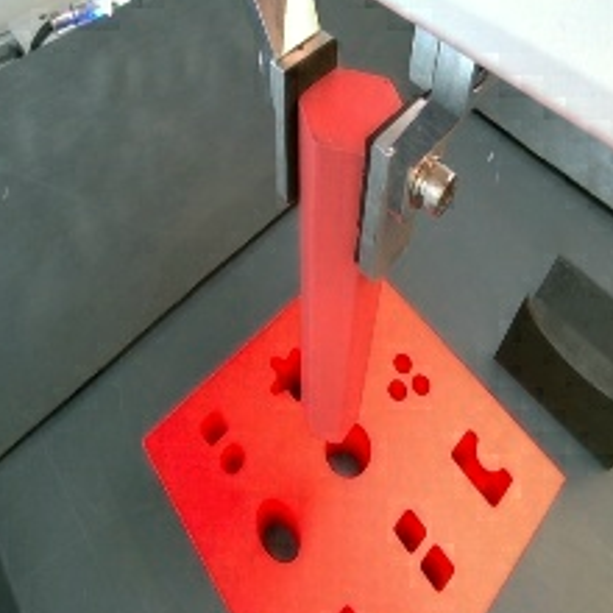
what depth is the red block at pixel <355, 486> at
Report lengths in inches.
Roughly 12.7 inches.
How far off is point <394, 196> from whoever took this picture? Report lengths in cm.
Roughly 11.6 centimeters from the viewpoint.
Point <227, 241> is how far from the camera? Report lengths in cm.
It's 47.0 centimeters away.
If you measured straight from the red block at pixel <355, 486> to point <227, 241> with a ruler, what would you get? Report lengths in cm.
Looks like 24.4 centimeters.
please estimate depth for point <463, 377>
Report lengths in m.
About 0.362 meters from the camera.
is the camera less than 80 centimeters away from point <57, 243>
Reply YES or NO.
YES
